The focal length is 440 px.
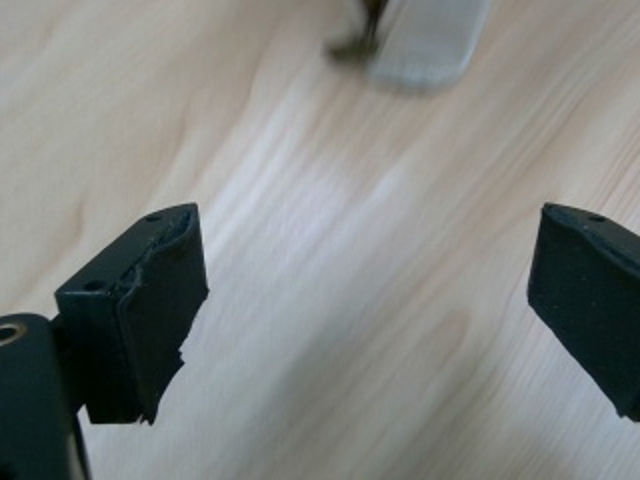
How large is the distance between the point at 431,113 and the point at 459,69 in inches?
0.92

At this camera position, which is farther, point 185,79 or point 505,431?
point 185,79

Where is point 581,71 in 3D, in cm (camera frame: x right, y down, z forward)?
(9.9, -6.4, 15.9)

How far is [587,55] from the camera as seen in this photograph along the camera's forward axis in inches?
6.37

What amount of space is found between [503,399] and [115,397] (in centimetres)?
9.8

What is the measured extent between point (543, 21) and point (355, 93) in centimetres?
8.4

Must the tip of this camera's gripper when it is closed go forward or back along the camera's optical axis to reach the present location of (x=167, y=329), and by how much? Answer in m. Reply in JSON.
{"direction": "back", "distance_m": 0.034}

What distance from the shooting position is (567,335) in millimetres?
85

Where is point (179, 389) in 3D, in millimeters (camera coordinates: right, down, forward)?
(-42, 44, 130)

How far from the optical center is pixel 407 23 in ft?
0.53

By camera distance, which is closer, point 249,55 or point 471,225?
point 471,225

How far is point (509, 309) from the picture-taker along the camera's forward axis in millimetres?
126

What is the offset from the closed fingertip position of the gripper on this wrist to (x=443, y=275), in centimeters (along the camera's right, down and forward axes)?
(2.4, 0.9, 2.2)

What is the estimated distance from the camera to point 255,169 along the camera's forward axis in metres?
0.16

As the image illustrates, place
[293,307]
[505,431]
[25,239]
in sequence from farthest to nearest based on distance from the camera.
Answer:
1. [25,239]
2. [293,307]
3. [505,431]

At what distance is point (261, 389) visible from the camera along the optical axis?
12.7 centimetres

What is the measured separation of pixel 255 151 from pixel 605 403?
13.6 cm

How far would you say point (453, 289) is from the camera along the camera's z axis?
0.431 ft

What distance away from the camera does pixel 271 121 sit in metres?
0.17

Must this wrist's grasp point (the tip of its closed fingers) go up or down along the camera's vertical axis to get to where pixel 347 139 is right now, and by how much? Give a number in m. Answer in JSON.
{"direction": "up", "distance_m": 0.039}

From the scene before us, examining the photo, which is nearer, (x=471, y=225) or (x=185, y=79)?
(x=471, y=225)

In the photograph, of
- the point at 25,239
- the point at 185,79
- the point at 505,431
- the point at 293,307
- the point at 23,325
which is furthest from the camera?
the point at 185,79

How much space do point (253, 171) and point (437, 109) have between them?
0.07m

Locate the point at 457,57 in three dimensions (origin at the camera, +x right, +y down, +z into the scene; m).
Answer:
(0.053, -0.070, 0.164)

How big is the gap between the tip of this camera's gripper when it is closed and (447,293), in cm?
3.4

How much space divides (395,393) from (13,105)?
0.653 ft

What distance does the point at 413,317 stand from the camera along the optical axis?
129mm
